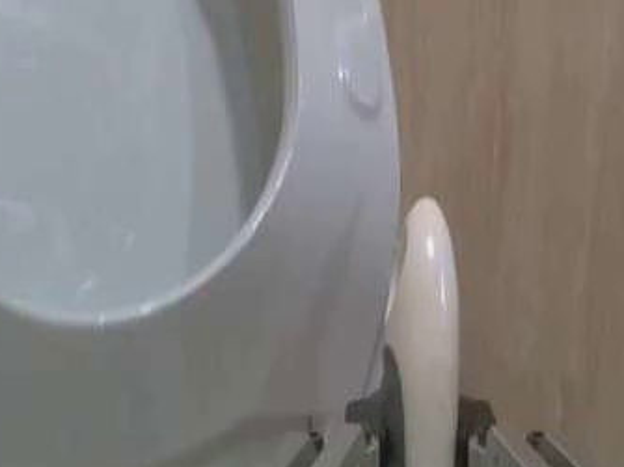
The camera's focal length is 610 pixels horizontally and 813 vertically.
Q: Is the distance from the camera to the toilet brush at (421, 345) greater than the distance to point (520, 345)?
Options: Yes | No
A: No
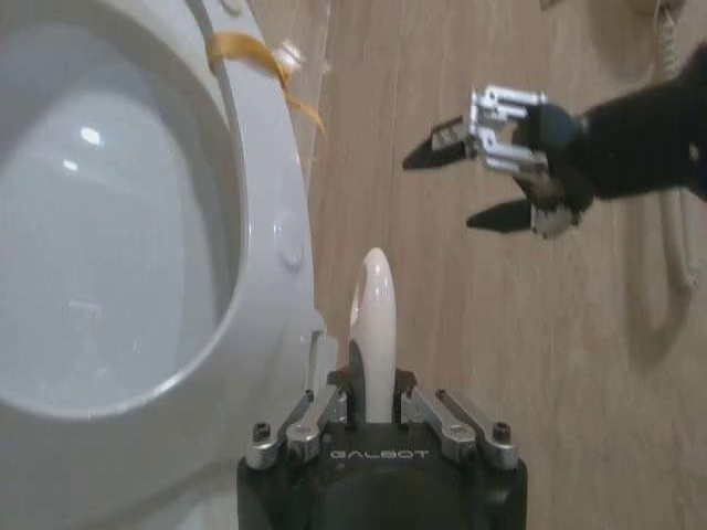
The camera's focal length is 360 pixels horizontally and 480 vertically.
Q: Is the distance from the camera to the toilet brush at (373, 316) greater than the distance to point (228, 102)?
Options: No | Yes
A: No
